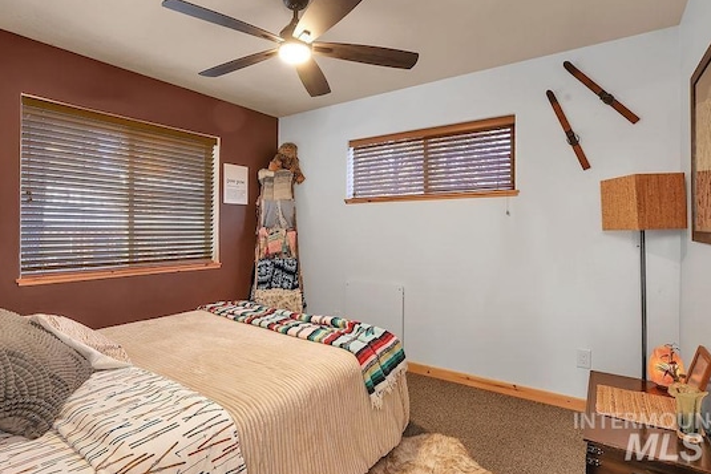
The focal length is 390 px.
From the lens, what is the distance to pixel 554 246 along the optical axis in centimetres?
286

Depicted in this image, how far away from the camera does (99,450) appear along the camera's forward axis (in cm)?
112

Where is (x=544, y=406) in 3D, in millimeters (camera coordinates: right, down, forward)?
(1312, 1182, 2843)

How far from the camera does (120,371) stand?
1.66 metres

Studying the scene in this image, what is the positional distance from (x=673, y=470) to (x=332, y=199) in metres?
3.11

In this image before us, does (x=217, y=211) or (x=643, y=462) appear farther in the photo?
(x=217, y=211)

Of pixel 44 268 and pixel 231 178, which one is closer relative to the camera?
pixel 44 268

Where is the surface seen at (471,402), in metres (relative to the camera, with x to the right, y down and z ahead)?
(0.82, 1.18, 2.88)

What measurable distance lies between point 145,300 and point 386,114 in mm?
2627

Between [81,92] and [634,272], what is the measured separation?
396 centimetres

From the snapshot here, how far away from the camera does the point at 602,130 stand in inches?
105

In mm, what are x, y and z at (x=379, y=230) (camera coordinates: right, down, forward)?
(217, -67, 3666)

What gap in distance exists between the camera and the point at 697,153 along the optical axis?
1928 mm

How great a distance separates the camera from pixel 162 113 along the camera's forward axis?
3.23 m

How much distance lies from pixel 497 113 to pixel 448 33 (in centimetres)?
83

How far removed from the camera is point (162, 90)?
3.21 metres

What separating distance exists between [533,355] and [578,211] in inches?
42.5

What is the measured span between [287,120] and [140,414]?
3.53 meters

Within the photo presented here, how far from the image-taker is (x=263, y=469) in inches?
56.6

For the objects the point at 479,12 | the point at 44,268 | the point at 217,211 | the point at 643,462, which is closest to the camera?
the point at 643,462

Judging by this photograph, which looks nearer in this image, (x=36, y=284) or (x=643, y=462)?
(x=643, y=462)

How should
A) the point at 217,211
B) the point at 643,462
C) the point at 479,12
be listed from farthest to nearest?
1. the point at 217,211
2. the point at 479,12
3. the point at 643,462

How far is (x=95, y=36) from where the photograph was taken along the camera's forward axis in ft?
7.94
